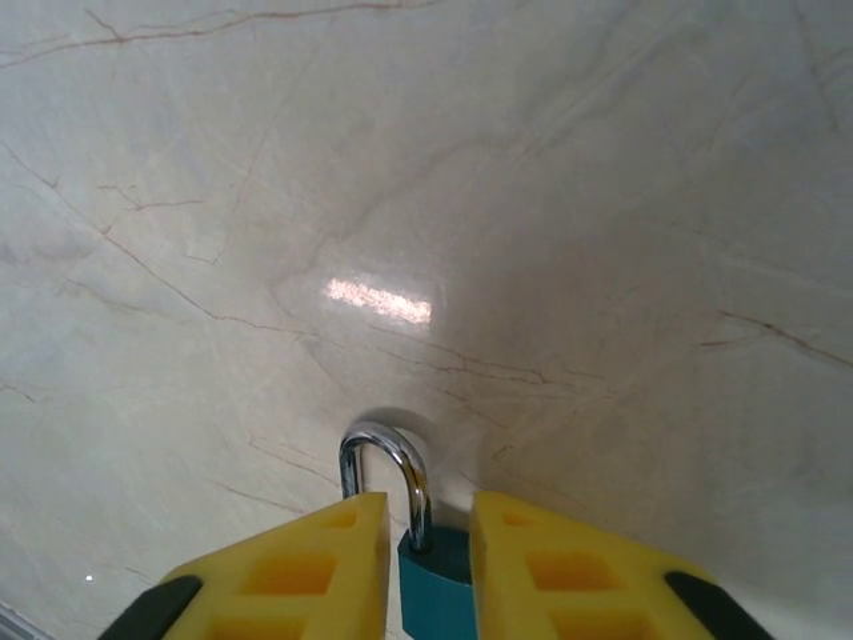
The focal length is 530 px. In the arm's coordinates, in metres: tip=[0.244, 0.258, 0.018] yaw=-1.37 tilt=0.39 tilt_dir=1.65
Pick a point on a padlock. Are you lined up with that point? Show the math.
Padlock: at (433, 592)
Where the gripper would land: (436, 504)
Gap right in the image ≈ 0.002 m
Gap up in the image ≈ -0.015 m
Image right, in the arm's axes = (cos(yaw), sin(yaw)) = (cos(-1.37), sin(-1.37)) = (0.199, -0.980)
Image up, in the arm's axes = (-sin(yaw), cos(yaw)) = (0.980, 0.199)
Move = gap right × image right + gap up × image up = 0.002 × (0.199, -0.980) + (-0.015) × (0.980, 0.199) = (-0.014, -0.005) m
Goal = tip + move = (0.244, 0.258) + (-0.014, -0.005) = (0.230, 0.253) m
Distance to move = √((-0.014)² + (-0.005)²) = 0.015 m
Lined up (within 0.02 m)? 0.015 < 0.02, so yes
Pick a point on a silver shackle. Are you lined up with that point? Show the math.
Silver shackle: at (388, 467)
Where the gripper would land: (436, 504)
Gap right in the image ≈ -0.012 m
Gap up in the image ≈ 0.001 m
Image right, in the arm's axes = (cos(yaw), sin(yaw)) = (cos(-1.37), sin(-1.37)) = (0.199, -0.980)
Image up, in the arm's axes = (-sin(yaw), cos(yaw)) = (0.980, 0.199)
Move = gap right × image right + gap up × image up = -0.012 × (0.199, -0.980) + 0.001 × (0.980, 0.199) = (-0.001, 0.012) m
Goal = tip + move = (0.244, 0.258) + (-0.001, 0.012) = (0.243, 0.270) m
Distance to move = √((-0.001)² + 0.012²) = 0.012 m
Lined up (within 0.02 m)? 0.012 < 0.02, so yes
